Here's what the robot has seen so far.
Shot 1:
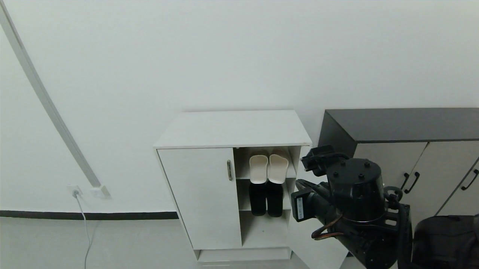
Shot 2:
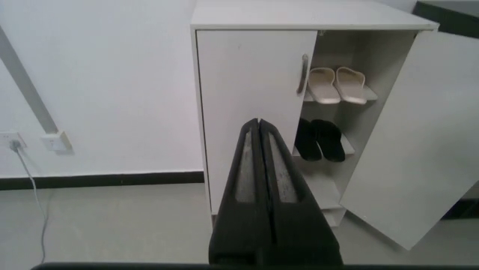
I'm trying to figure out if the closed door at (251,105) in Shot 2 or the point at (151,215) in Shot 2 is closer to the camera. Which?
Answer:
closed door at (251,105) in Shot 2
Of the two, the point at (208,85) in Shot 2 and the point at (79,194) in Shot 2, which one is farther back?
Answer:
point at (79,194) in Shot 2
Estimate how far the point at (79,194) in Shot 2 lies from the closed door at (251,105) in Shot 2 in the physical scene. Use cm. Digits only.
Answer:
92.8
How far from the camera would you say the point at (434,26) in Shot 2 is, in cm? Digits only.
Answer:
49.4
